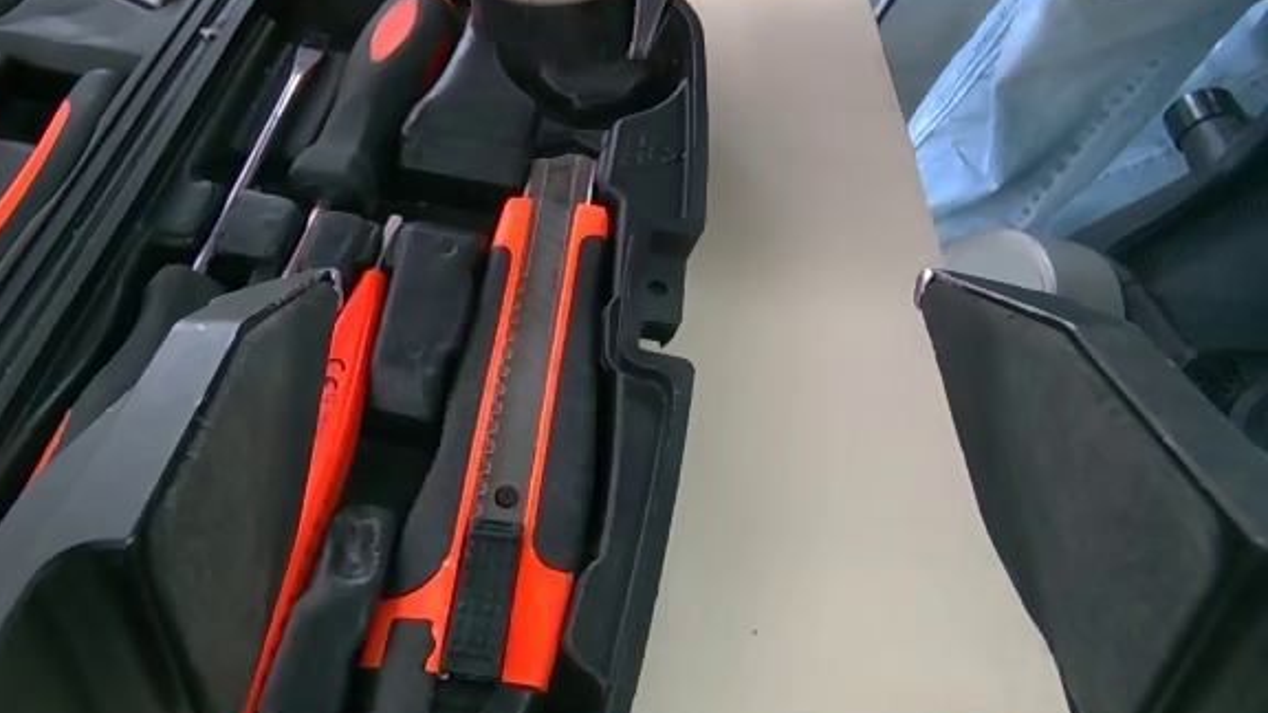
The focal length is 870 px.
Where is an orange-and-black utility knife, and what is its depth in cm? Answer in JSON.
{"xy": [472, 610], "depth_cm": 16.6}
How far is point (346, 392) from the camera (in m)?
0.19
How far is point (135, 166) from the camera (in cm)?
21.9
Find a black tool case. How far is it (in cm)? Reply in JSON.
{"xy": [62, 621], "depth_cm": 5.7}
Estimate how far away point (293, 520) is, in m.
0.09
